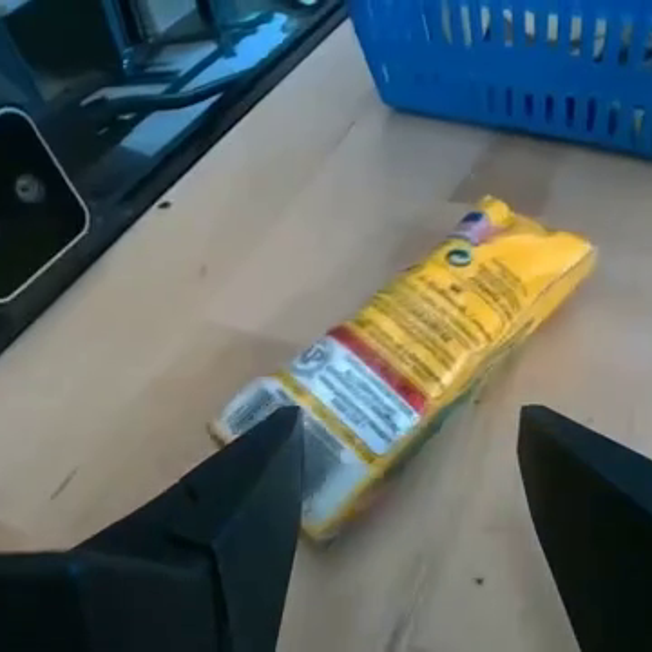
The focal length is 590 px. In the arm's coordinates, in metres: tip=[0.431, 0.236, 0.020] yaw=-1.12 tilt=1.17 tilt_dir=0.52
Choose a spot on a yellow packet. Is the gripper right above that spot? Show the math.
Yellow packet: at (401, 354)
Spot straight below the gripper: (435, 499)
Offset right in the picture ≈ -0.003 m
Offset up in the picture ≈ 0.021 m
Picture right, in the arm's axes = (cos(yaw), sin(yaw)) = (cos(-1.12), sin(-1.12)) = (0.436, -0.900)
Picture up, in the arm's axes = (-sin(yaw), cos(yaw)) = (0.900, 0.436)
Move = offset right × picture right + offset up × picture up = -0.003 × (0.436, -0.900) + 0.021 × (0.900, 0.436) = (0.018, 0.012) m
New position = tip + move = (0.431, 0.236) + (0.018, 0.012) = (0.449, 0.248) m
Distance to move = √(0.018² + 0.012²) = 0.022 m
Lined up (within 0.02 m)? 0.022 ≥ 0.02, so no
